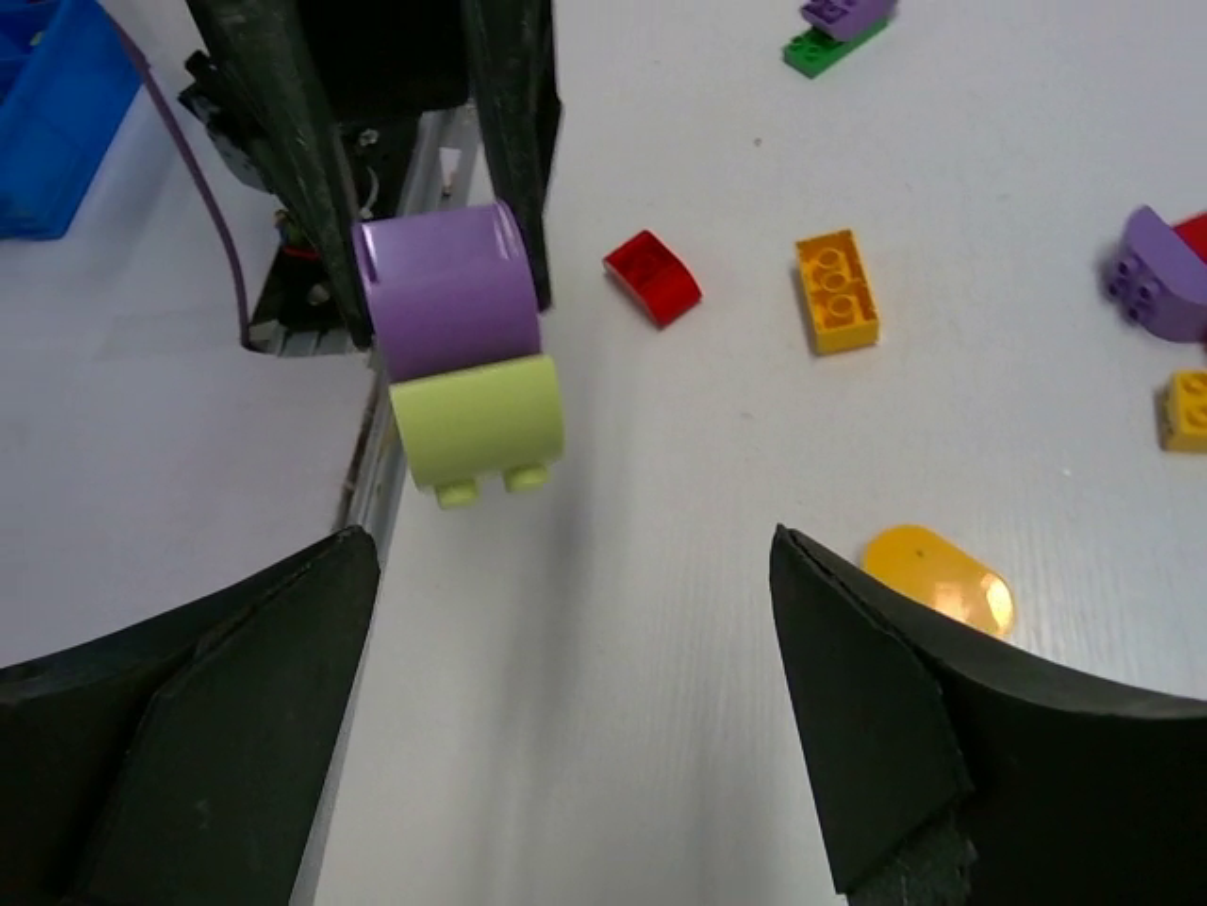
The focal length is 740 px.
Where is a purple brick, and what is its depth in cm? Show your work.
Position in the image: (449, 293)
Edges: (367, 306), (528, 272)
Size in the image = √((528 − 367)² + (306 − 272)²) = 165 px
Actual size ≈ 3.2 cm
Depth = focal length × actual size ÷ size in the image = 740 × 3.2 ÷ 165 = 14.4 cm
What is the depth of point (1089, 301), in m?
0.369
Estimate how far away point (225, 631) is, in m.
0.092
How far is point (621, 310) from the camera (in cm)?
45.3
